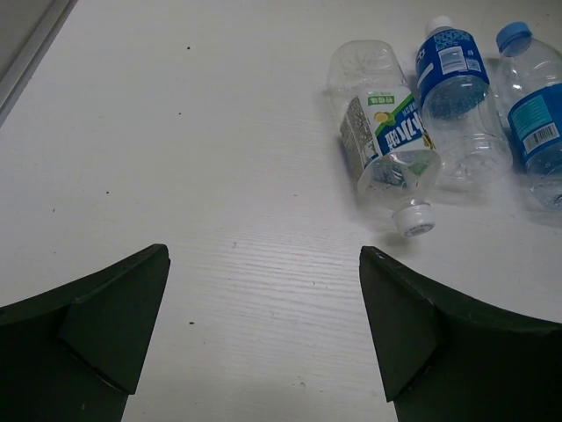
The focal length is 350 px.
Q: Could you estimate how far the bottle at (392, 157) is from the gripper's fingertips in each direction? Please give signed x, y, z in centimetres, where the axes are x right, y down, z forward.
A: (10.1, -6.2, 12.8)
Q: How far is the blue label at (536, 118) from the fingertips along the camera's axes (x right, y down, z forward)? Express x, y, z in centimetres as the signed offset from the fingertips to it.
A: (25.6, -10.9, 17.7)
